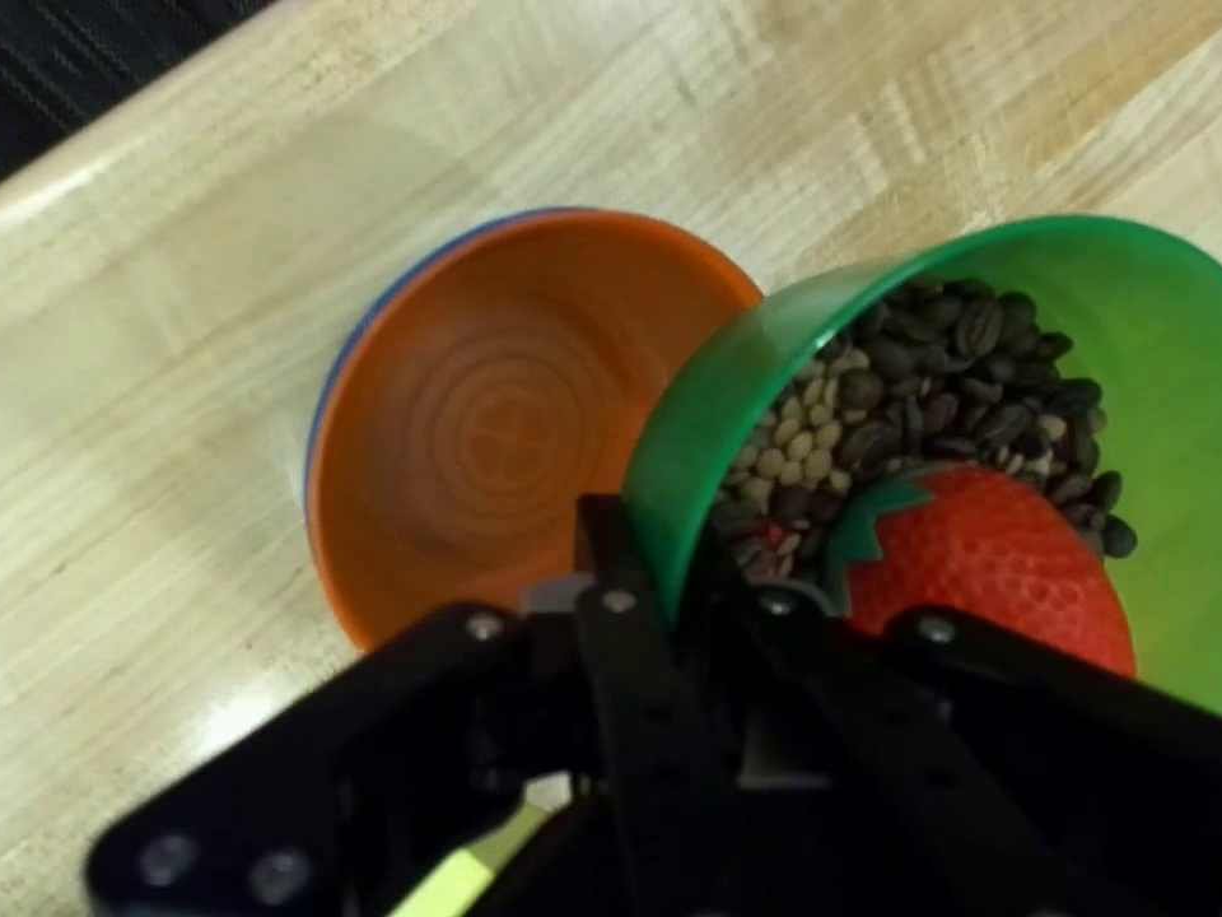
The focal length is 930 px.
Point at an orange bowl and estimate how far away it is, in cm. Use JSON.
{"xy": [512, 354], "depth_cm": 24.7}
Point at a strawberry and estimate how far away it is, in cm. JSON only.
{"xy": [954, 539], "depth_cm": 16.1}
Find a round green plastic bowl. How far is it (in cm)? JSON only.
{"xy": [1164, 320], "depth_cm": 16.3}
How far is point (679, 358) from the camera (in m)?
0.249
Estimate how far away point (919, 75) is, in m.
0.270
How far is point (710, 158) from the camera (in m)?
0.257
